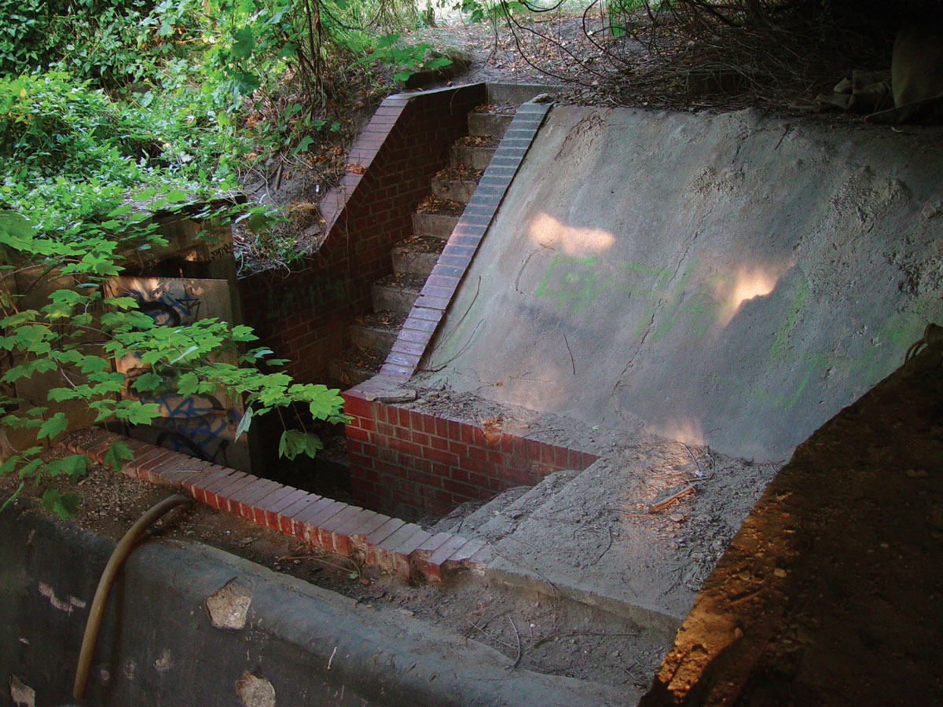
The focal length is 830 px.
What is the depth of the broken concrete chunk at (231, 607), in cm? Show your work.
Endpoints: (233, 578), (233, 629)
Actual size: about 23.5 cm
Size in the image = 629 - 578 = 51 px
Distance from the camera = focal length * actual size / size in the image = 830 * 23.5 / 51 = 382.5 cm
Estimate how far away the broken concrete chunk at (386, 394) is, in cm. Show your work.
Endpoints: (365, 397), (416, 393)
Actual size: about 34.0 cm
Size in the image = sqrt((416 - 365)^2 + (397 - 393)^2) = 51 px
Distance from the camera = focal length * actual size / size in the image = 830 * 34.0 / 51 = 553.3 cm
